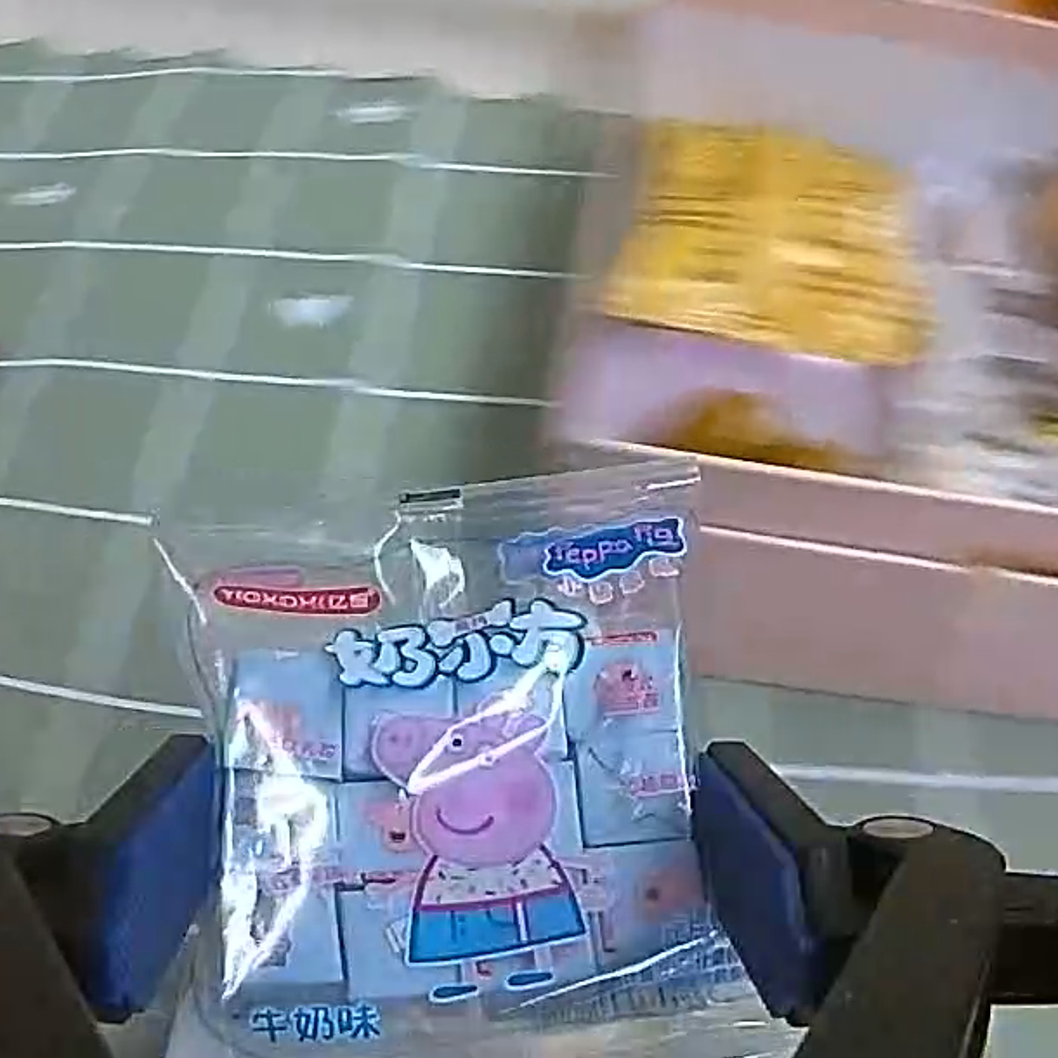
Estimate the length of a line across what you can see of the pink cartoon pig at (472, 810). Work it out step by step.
Real size ≈ 2.6 cm
Opposite edges: (456, 719), (499, 957)
Apparent size = sqrt((499 - 456)^2 + (957 - 719)^2) = 242 px
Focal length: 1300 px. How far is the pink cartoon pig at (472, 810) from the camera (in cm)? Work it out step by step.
Depth = focal length * real size / apparent size = 1300 * 2.6 / 242 = 14.0 cm
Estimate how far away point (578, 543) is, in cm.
15.0
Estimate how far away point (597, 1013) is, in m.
0.125
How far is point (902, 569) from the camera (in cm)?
23.7
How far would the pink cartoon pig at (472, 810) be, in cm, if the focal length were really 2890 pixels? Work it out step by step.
Depth = focal length * real size / apparent size = 2890 * 2.6 / 242 = 31.0 cm
